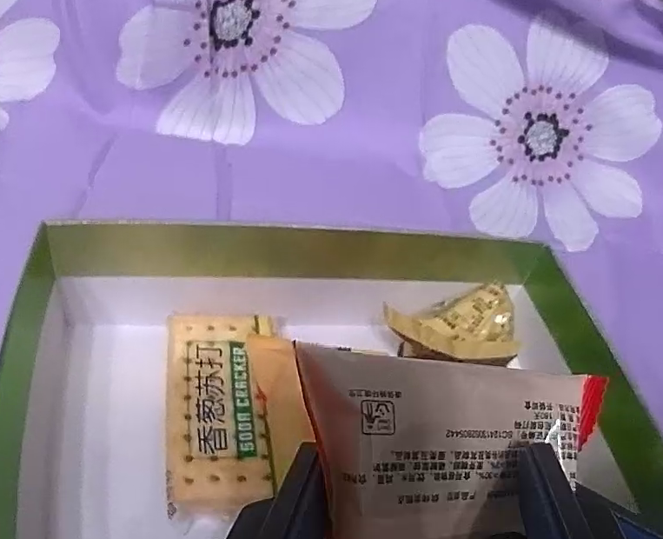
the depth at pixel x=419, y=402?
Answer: 4.3 inches
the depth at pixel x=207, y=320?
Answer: 10.3 inches
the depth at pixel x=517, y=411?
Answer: 4.6 inches
